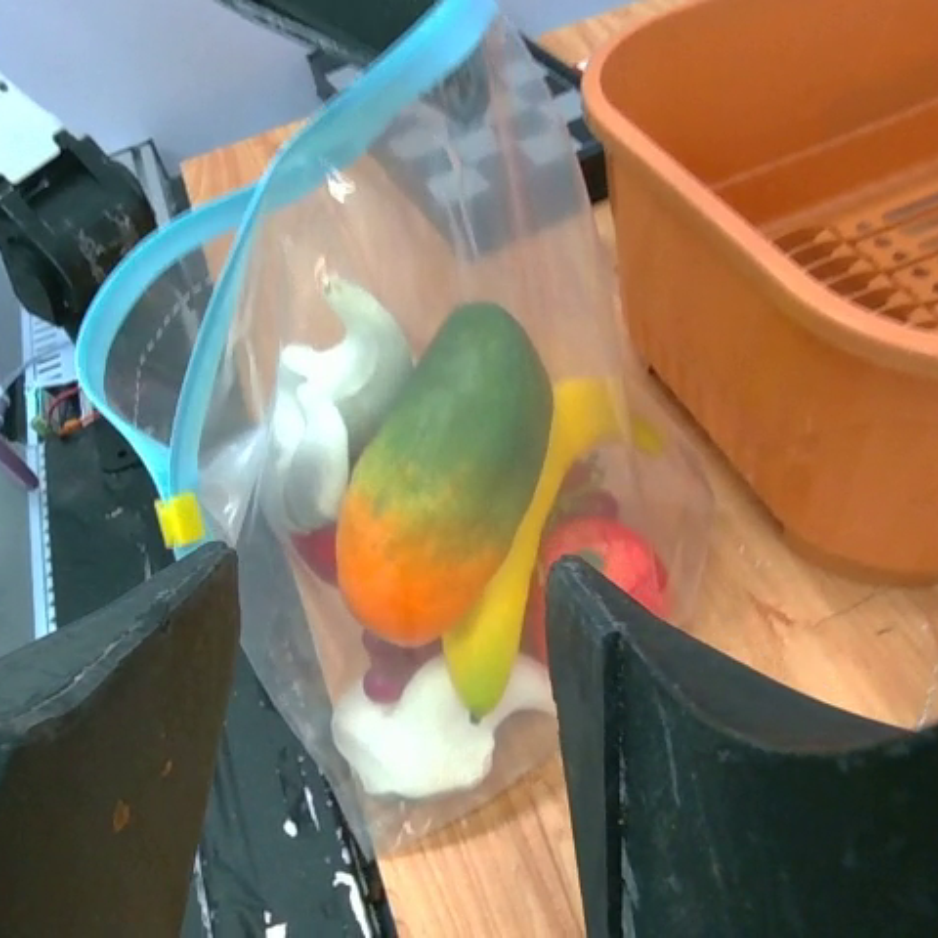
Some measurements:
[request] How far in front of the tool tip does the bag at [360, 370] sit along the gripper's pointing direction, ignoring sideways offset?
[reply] The bag at [360, 370]: 8.8 cm.
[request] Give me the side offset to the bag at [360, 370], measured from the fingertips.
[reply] Estimate: 1.2 cm left.
